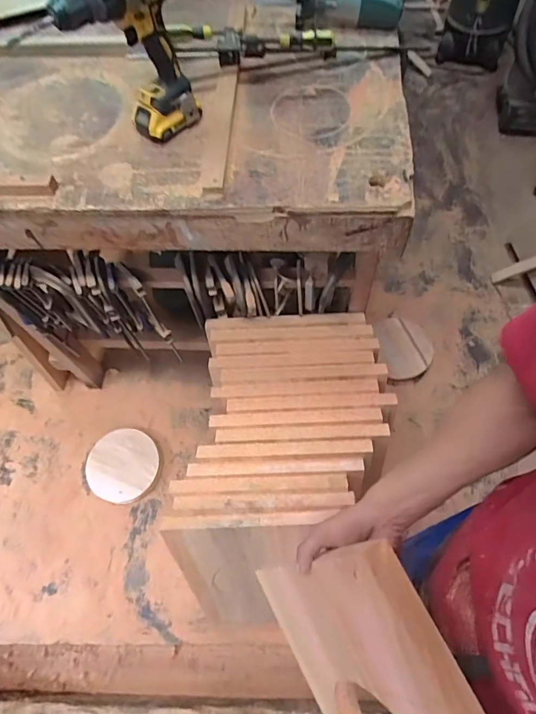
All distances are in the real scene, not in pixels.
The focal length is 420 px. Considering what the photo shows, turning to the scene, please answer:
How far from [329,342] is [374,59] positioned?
567 millimetres

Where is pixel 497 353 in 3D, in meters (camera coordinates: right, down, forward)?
(0.814, -0.004, 1.453)

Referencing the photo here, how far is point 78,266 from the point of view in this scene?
95.8 cm

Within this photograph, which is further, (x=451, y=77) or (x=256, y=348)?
(x=451, y=77)

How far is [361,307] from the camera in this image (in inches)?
38.66

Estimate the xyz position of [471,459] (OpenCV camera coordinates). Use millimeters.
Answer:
(217, 111, 428)

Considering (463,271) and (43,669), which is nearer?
(43,669)

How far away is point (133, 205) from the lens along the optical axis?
744mm

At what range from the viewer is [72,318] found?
115.6cm

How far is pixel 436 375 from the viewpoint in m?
1.43

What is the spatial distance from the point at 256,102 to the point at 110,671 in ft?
5.23

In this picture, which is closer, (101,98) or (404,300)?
(101,98)

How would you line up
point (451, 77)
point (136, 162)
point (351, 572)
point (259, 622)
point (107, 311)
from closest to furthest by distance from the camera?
point (351, 572), point (136, 162), point (107, 311), point (259, 622), point (451, 77)

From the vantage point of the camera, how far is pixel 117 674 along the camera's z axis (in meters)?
1.24

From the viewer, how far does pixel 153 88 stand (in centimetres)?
81.2

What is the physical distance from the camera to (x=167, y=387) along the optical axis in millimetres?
1477

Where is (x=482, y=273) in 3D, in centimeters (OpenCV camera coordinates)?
(84.9, -32.1, 166.1)

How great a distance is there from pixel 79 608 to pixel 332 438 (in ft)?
3.17

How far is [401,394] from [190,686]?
1.14 meters

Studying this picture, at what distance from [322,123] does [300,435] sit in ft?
1.97

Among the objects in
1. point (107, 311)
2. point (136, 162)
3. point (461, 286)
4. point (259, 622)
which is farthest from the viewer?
point (461, 286)

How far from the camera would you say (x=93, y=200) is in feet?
2.46

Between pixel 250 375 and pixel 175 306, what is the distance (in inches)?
34.66
